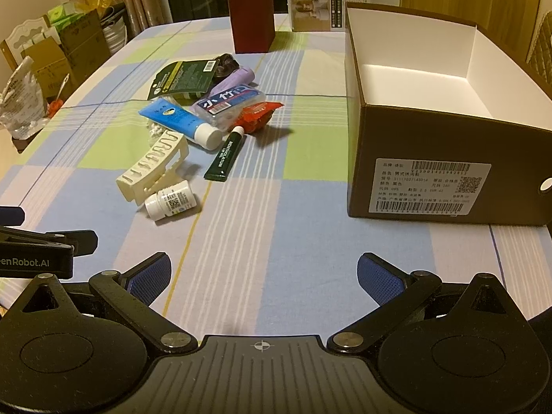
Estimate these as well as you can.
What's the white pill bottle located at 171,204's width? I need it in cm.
2.8cm
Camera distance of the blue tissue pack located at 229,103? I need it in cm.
37.1cm
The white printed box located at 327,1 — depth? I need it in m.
0.554m
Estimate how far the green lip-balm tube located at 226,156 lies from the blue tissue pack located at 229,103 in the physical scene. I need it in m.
0.085m
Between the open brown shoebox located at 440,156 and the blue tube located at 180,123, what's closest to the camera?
the open brown shoebox
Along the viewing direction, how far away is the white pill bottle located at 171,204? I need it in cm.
27.3cm
